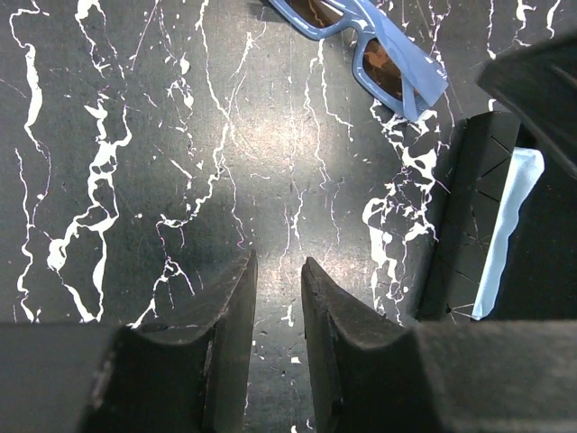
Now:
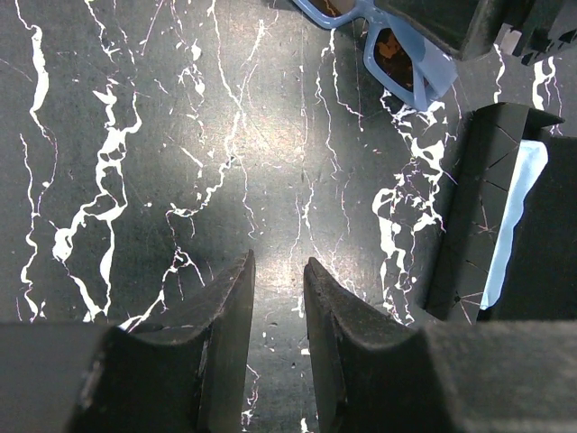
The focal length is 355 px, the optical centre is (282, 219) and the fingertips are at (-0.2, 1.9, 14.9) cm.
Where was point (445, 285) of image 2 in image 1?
[437, 295]
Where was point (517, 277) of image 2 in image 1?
[512, 287]
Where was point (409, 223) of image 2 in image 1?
[401, 232]
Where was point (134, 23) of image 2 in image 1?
[124, 39]
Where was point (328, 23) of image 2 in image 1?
[316, 33]
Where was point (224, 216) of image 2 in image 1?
[214, 226]
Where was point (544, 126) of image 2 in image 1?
[540, 134]
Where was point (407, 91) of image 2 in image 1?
[397, 100]
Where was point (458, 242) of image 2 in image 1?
[450, 252]
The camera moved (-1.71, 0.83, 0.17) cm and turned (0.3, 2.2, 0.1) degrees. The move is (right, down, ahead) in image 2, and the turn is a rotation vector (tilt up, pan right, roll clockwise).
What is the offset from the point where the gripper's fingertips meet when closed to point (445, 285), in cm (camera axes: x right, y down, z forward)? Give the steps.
In image 1: (437, 295)
Lens distortion: small
Corrected for the turn = (437, 295) rotated by (-0.3, -2.2, -0.1) degrees = (421, 295)
Shift in x = 421 - 445 = -24 px
Pixels from centre = 421 - 282 = 139 px
Depth = (focal length × move right - pixels from centre × move ahead) / shift = (355 × (-1.71) - 139 × 0.17) / (-24) = (-607.05 - 23.63) / (-24) = -630.68 / (-24) = 26.3 cm
Right of the camera = (x - centre x) × depth / focal length = (445 - 282) × 26.3 / 355 = 12.1 cm
Down from the camera = (y - centre y) × depth / focal length = (285 - 219) × 26.3 / 355 = 4.9 cm
From the fingertips = (right, down, depth) - fingertips = (12.1, 4.9, 26.3) - (-0.2, 1.9, 14.9) = (12.3, 3.0, 11.4) cm
Is that point where the fingertips would close? no
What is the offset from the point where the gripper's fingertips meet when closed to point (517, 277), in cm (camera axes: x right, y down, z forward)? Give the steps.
In image 1: (512, 287)
Lens distortion: small
Corrected for the turn = (512, 287) rotated by (-0.3, -2.2, -0.1) degrees = (493, 287)
Shift in x = 493 - 517 = -24 px
Pixels from centre = 493 - 282 = 211 px
Depth = (focal length × move right - pixels from centre × move ahead) / shift = (355 × (-1.71) - 211 × 0.17) / (-24) = (-607.05 - 35.87) / (-24) = -642.92 / (-24) = 26.8 cm
Right of the camera ≈ 18.1 cm
Down from the camera ≈ 4.5 cm
From the fingertips = (right, down, depth) - fingertips = (18.1, 4.5, 26.8) - (-0.2, 1.9, 14.9) = (18.3, 2.6, 11.9) cm
Is that point where the fingertips would close? no
